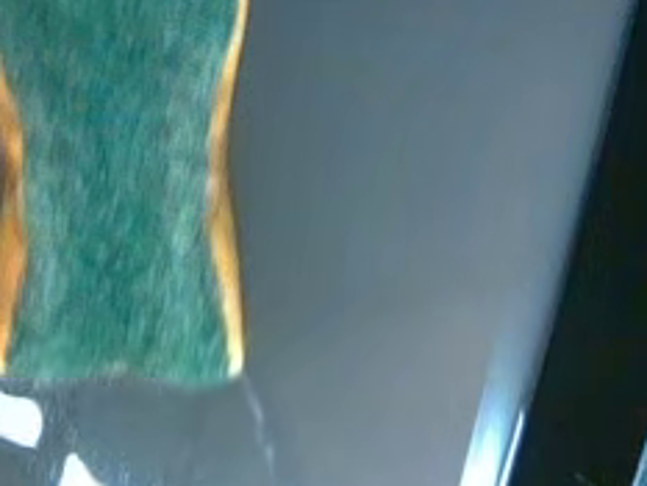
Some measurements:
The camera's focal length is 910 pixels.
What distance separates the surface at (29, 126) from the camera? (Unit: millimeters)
About 164 mm from the camera.
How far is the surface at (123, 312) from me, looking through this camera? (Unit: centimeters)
I'd estimate 17.6 cm.
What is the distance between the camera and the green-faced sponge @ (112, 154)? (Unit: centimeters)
17.0 cm.
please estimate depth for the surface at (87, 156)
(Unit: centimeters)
16.8 cm, roughly.
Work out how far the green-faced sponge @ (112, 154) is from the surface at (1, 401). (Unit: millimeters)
Roughly 75 mm.
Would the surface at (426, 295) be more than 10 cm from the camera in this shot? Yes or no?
Yes.
